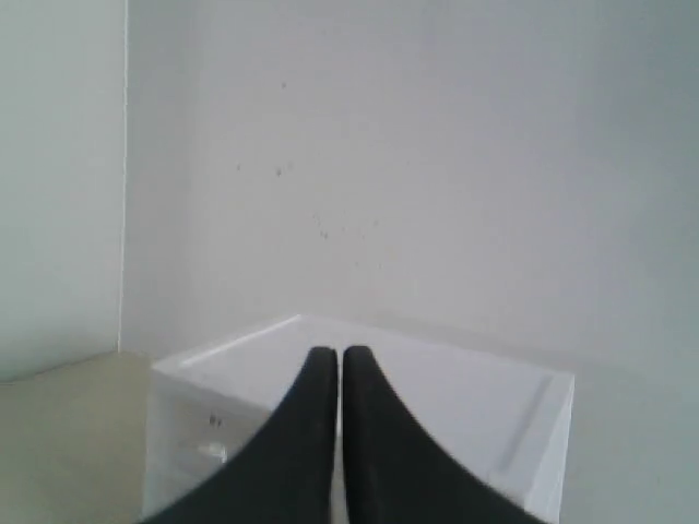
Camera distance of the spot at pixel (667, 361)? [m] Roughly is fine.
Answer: 0.61m
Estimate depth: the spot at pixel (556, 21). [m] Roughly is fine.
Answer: 0.64m
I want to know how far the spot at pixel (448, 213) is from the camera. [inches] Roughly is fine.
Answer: 29in
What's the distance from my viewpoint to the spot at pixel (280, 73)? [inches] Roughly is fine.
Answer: 34in
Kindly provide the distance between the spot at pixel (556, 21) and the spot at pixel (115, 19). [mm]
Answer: 780mm
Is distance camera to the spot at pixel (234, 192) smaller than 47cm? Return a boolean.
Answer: false
